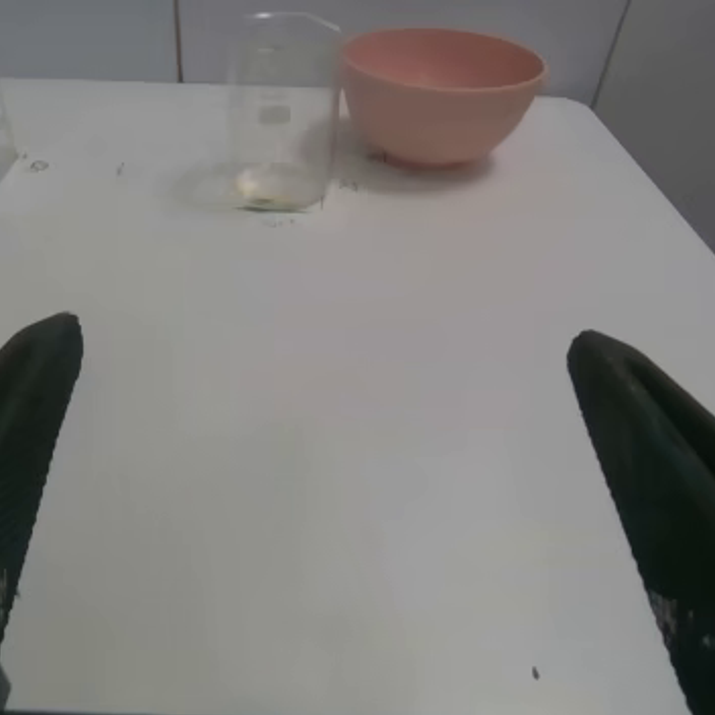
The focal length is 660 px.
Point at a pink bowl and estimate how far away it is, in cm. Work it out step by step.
Position in the image: (425, 90)
Opposite edges: (346, 97), (531, 97)
Span in the image = 531 - 346 = 185 px
Real span ≈ 12.4 cm
Distance = focal length × real span / span in the image = 660 × 12.4 / 185 = 44.2 cm
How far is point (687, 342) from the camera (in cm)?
35.2
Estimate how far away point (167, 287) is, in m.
0.38
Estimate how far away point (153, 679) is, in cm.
21.5
